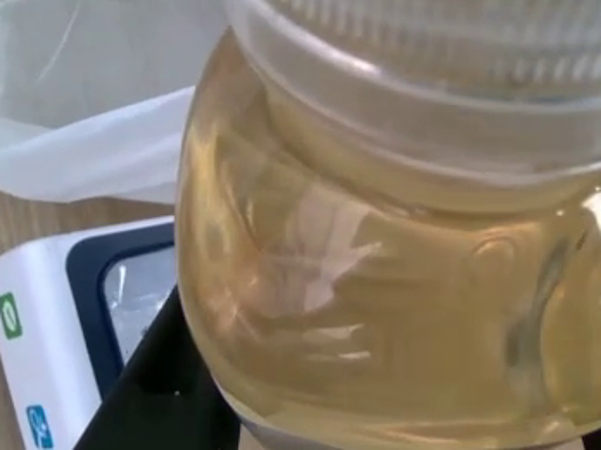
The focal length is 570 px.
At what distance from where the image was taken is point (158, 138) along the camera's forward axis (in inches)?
8.77

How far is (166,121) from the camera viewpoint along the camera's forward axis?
22.6cm

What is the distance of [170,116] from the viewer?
0.743 ft

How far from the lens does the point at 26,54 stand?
28.7 centimetres
